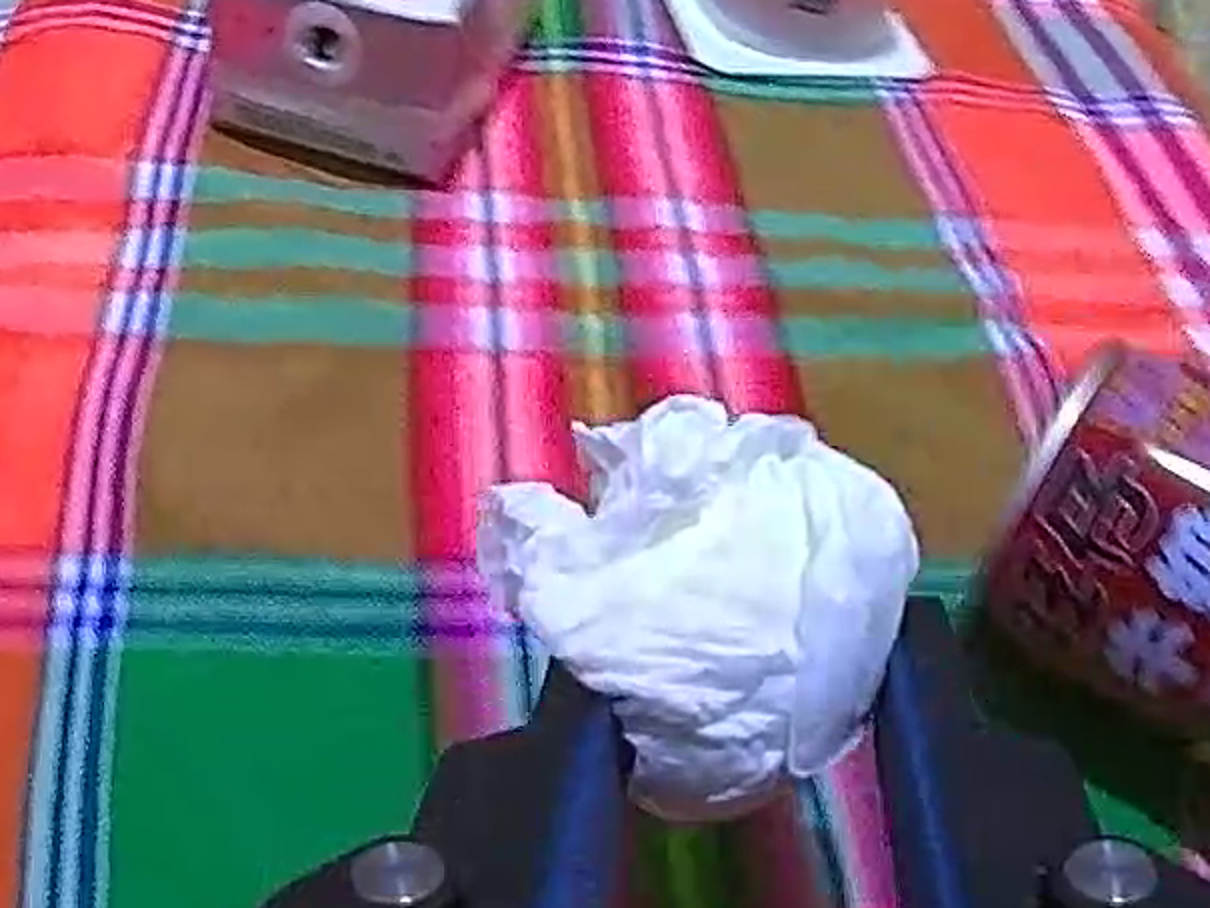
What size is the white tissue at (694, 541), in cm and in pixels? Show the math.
Physical span ≈ 3.7 cm
Edges: (615, 427), (841, 754)
Span in pixels = √((841 − 615)² + (754 − 427)²) = 397 px
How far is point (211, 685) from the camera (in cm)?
14.7
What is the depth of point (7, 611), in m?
0.144
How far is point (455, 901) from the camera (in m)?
0.077
